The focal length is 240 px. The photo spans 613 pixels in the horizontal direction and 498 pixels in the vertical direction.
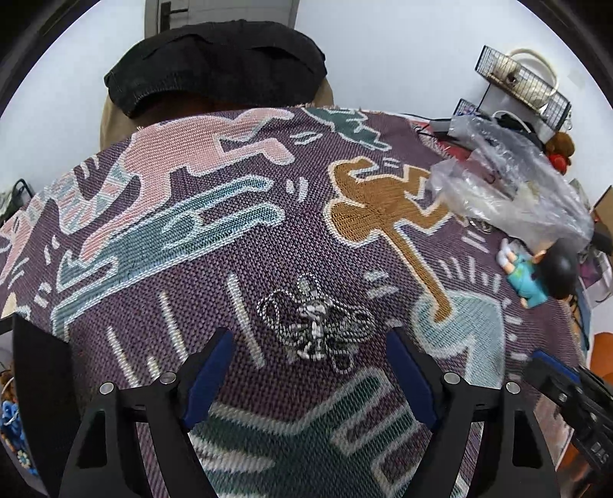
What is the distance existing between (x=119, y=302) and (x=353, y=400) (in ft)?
0.55

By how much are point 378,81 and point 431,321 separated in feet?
3.36

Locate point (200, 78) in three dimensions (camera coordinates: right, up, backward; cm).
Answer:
(-20.3, 35.3, -30.2)

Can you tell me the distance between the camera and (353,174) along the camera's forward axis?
0.23 meters

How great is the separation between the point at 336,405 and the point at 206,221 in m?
0.16

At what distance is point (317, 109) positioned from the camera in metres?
0.28

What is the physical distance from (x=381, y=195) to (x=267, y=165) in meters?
0.12

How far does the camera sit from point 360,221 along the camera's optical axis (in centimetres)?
19.5

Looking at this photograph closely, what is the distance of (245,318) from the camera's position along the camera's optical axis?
0.14 metres

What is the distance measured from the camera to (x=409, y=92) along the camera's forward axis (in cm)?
65.1

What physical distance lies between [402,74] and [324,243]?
91.9 centimetres

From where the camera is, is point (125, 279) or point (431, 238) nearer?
point (125, 279)

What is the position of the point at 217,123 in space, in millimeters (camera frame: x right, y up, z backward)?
(-107, 168, -224)

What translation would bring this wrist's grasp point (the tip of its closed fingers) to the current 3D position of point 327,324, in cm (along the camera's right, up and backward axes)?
(1.2, -0.1, -1.4)

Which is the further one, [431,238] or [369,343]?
[431,238]

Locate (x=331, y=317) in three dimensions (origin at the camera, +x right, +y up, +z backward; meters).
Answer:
(0.015, -0.033, -0.147)

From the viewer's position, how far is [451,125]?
0.23 meters

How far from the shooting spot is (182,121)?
8.14 inches

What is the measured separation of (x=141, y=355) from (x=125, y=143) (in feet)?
0.76

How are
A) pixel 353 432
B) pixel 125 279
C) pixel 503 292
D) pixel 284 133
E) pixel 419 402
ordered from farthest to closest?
pixel 284 133
pixel 503 292
pixel 125 279
pixel 353 432
pixel 419 402

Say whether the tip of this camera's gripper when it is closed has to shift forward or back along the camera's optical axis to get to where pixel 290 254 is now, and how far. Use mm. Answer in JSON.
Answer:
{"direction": "forward", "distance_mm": 37}

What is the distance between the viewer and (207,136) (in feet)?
0.73

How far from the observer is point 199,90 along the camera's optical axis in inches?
12.53

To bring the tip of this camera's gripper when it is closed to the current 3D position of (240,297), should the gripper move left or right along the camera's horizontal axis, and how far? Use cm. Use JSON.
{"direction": "left", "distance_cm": 4.3}

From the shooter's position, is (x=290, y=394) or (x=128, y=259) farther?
(x=128, y=259)

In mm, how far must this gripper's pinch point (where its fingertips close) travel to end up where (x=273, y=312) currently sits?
25

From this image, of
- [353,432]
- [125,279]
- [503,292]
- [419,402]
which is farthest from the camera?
[503,292]
